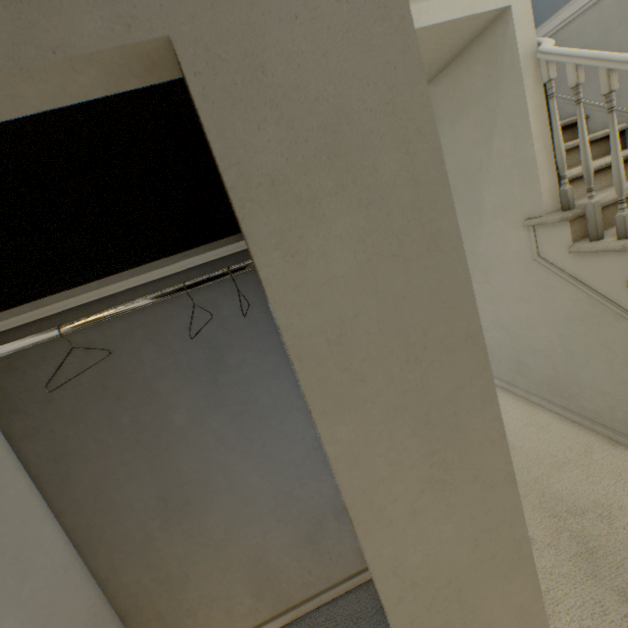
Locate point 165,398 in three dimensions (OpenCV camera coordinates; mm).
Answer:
(-606, 346, 1279)

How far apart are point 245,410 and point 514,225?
201 centimetres

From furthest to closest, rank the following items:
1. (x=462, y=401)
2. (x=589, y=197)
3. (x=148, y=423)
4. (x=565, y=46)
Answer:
(x=565, y=46) → (x=589, y=197) → (x=148, y=423) → (x=462, y=401)

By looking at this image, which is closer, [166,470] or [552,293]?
[166,470]

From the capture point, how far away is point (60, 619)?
3.67 ft

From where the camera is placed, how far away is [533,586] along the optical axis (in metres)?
0.89

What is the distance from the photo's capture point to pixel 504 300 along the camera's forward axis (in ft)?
7.75

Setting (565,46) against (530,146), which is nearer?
(530,146)

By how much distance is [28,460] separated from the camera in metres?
1.20

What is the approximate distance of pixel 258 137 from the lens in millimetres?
562

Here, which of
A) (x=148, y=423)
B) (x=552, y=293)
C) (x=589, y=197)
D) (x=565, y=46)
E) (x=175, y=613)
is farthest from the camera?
(x=565, y=46)

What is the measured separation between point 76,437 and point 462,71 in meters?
2.86

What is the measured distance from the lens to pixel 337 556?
1.58 m

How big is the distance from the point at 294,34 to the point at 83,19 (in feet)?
1.08

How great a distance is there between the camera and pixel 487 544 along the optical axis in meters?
0.83

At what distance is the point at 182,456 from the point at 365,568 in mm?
1129

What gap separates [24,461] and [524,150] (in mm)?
2825

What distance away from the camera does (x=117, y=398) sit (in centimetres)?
124

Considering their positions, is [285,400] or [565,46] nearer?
[285,400]

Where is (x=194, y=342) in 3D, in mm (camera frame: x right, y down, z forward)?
(-483, 117, 1271)

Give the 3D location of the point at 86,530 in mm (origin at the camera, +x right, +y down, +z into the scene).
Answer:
(-933, 889, 1290)

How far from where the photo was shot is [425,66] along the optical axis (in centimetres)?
196

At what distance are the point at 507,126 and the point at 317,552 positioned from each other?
2557mm
